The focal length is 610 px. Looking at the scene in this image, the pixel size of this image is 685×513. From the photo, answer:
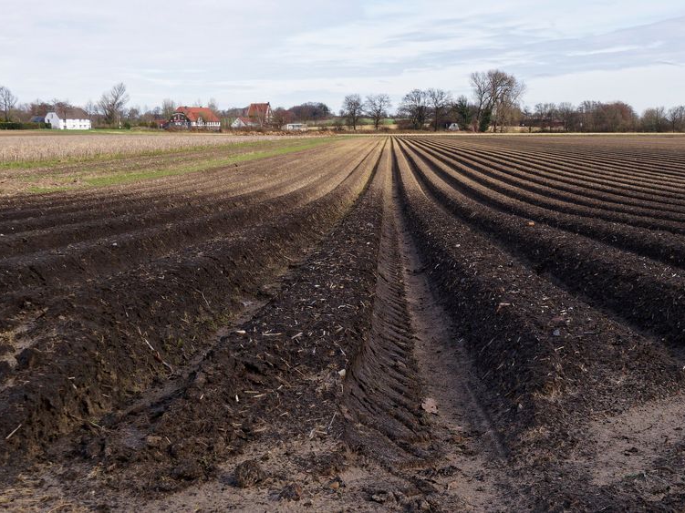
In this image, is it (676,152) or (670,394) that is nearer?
(670,394)

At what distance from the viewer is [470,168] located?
1377 inches

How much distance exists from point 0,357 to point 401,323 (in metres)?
4.81

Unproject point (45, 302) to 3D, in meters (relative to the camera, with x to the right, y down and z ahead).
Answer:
(-3.67, 0.56, 7.61)

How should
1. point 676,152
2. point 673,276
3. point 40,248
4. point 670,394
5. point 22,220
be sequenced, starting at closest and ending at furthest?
point 670,394 < point 673,276 < point 40,248 < point 22,220 < point 676,152

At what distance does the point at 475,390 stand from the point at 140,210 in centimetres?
1190

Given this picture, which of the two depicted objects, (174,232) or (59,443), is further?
(174,232)

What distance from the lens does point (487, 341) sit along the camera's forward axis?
23.4 ft

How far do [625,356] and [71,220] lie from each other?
12.2 meters

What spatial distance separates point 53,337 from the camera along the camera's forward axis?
601 cm

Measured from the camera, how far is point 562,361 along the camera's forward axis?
20.1ft

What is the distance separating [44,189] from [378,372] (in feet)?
59.2

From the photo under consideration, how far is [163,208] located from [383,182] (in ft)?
43.5

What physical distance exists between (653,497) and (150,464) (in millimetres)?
3479

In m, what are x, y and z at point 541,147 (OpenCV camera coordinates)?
(21.06, -11.59, 63.38)

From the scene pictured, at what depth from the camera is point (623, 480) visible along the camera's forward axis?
4.24m

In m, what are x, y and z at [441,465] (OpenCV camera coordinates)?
(0.77, 1.63, 4.70)

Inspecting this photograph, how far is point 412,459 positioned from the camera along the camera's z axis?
186 inches

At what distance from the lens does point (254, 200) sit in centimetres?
1914

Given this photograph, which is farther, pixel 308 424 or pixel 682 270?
pixel 682 270

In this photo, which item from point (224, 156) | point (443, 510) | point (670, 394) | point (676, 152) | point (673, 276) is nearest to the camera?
point (443, 510)

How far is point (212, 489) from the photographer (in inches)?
165

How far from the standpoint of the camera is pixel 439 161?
135ft
